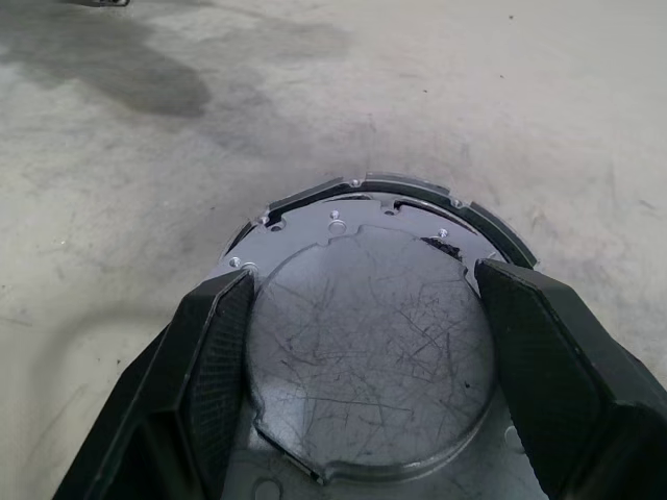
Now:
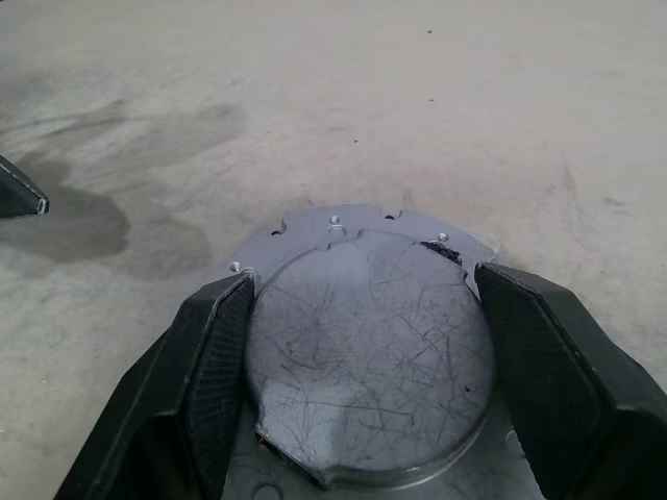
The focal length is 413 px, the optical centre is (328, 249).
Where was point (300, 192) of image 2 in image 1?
[366, 119]
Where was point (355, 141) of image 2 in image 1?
[424, 91]
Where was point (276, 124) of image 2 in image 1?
[351, 56]
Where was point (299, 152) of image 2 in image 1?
[369, 86]
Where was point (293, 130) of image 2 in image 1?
[366, 66]
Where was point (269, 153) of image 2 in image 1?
[341, 79]
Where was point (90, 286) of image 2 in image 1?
[157, 145]
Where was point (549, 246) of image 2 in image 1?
[580, 221]
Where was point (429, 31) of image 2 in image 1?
[509, 16]
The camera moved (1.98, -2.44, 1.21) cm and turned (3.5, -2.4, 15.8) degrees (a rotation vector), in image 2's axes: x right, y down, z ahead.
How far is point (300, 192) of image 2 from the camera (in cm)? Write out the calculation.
Match in image 1: (366, 119)
Lens distortion: small
Without the rotation = (366, 119) rotated by (-3.5, 2.4, -15.8) degrees = (350, 138)
Disparity in y = 138 - 192 = -54 px
Pixels from centre = 138 - 249 = -111 px
Depth = (focal length × move down - pixels from centre × move ahead) / disparity = (413 × (-2.44) - (-111) × 1.21) / (-54) = (-1007.72 - (-134.31)) / (-54) = -873.41 / (-54) = 16.2 cm
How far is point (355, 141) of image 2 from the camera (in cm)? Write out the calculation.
Match in image 1: (424, 91)
Lens distortion: small
Without the rotation = (424, 91) rotated by (-3.5, 2.4, -15.8) degrees = (397, 96)
Disparity in y = 96 - 141 = -45 px
Pixels from centre = 96 - 249 = -153 px
Depth = (focal length × move down - pixels from centre × move ahead) / disparity = (413 × (-2.44) - (-153) × 1.21) / (-45) = (-1007.72 - (-185.13)) / (-45) = -822.59 / (-45) = 18.3 cm
